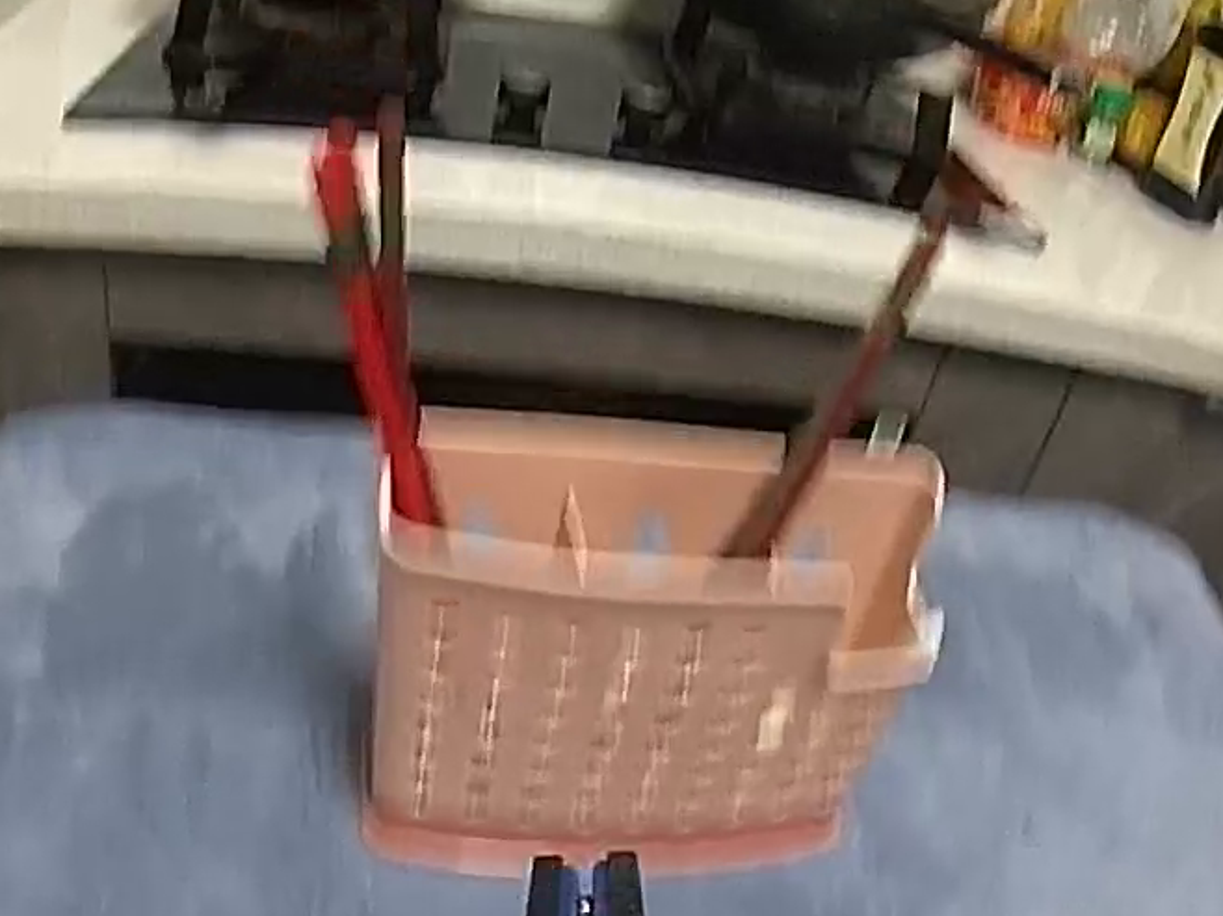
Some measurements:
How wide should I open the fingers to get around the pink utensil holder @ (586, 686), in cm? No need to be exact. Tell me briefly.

From the image, the width of the pink utensil holder @ (586, 686) is estimated at 18 centimeters.

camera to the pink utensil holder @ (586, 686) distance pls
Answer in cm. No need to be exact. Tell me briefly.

Seen from the camera, the pink utensil holder @ (586, 686) lies at a depth of 35 centimeters.

